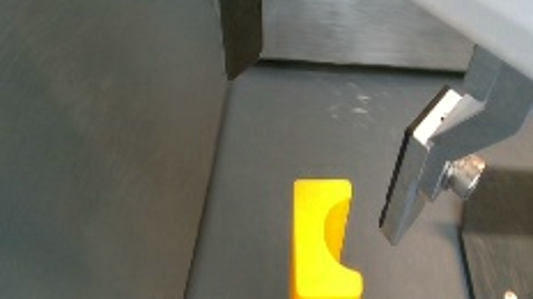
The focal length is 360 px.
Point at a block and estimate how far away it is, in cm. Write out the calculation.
Position in the image: (325, 295)
Opposite edges: (290, 282), (361, 282)
Span in pixels = 361 - 290 = 71 px
Real span: about 3.1 cm
Depth = focal length * real span / span in pixels = 360 * 3.1 / 71 = 15.7 cm
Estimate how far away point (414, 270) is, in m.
0.272
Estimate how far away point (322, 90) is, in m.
0.363
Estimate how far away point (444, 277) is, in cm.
27.0
